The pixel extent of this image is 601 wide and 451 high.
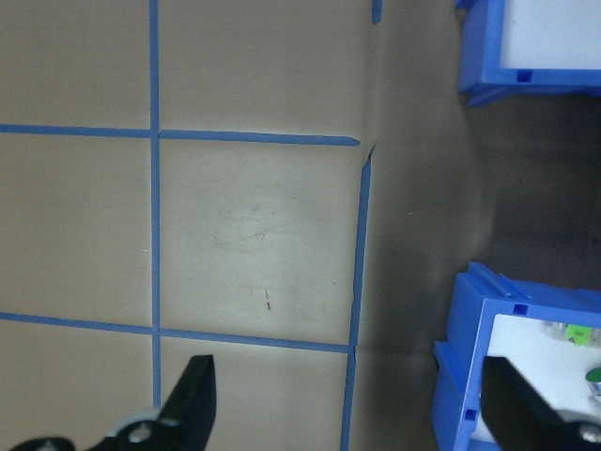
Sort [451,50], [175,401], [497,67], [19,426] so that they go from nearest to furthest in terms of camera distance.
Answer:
[175,401] < [497,67] < [451,50] < [19,426]

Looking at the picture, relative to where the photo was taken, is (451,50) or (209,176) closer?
(451,50)

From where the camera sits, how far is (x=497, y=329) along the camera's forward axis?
0.47 metres

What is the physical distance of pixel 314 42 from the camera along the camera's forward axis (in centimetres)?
46.2

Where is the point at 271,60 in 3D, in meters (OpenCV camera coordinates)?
(-0.035, -0.179, 0.470)

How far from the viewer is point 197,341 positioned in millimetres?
533

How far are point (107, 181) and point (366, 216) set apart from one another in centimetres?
30.7

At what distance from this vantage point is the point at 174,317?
0.53m

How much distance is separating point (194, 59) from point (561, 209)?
0.43 m

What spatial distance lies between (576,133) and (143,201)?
1.570 ft

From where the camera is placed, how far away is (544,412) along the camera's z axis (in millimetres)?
106

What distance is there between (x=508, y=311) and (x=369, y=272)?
0.17 metres

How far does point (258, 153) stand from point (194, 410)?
391 mm

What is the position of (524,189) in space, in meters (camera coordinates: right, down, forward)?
(0.233, -0.039, 0.459)

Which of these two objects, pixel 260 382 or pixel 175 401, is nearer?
pixel 175 401

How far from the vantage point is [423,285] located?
48.8cm

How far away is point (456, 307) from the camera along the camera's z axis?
463mm

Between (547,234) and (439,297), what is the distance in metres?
0.13

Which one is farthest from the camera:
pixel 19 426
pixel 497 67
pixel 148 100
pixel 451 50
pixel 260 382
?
pixel 19 426

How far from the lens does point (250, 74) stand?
0.47 m

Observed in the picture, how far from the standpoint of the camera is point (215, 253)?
512 millimetres

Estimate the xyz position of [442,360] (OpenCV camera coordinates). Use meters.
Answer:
(0.146, 0.142, 0.458)

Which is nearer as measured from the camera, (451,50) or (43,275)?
(451,50)
